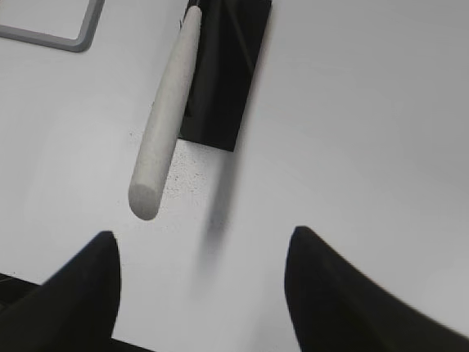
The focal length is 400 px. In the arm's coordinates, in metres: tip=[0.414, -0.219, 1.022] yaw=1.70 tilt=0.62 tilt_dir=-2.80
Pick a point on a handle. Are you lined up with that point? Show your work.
Handle: pixel (162, 129)
Where the gripper would land if it went straight down: (240, 252)
Error right in the picture: about -0.035 m
Error up in the picture: about 0.070 m
Picture right, in the arm's axes = (cos(yaw), sin(yaw)) = (cos(1.70), sin(1.70)) = (-0.129, 0.992)
Picture up, in the arm's axes = (-sin(yaw), cos(yaw)) = (-0.992, -0.129)
Move = error right * picture right + error up * picture up = -0.035 * (-0.129, 0.992) + 0.070 * (-0.992, -0.129) = (-0.065, -0.044) m
Goal = tip + move = (0.414, -0.219) + (-0.065, -0.044) = (0.349, -0.263) m
Length of the move = sqrt((-0.065)^2 + (-0.044)^2) = 0.078 m
Lined up (within 0.02 m)? 0.078 >= 0.02, so no
